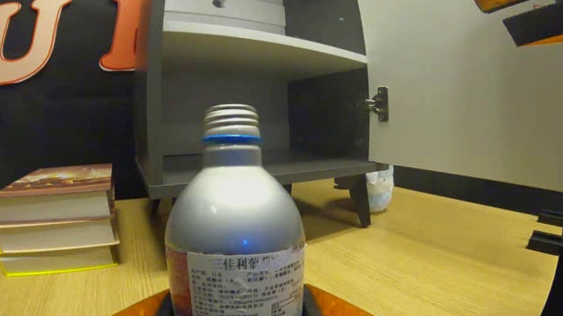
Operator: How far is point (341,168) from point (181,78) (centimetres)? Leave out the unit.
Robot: 36.2
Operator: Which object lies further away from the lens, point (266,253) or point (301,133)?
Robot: point (301,133)
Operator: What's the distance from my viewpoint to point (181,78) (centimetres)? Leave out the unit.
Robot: 50.6
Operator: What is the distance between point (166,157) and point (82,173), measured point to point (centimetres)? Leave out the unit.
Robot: 16.8
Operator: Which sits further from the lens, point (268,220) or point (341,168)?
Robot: point (341,168)
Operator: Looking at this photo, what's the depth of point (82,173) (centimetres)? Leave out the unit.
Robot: 38.1
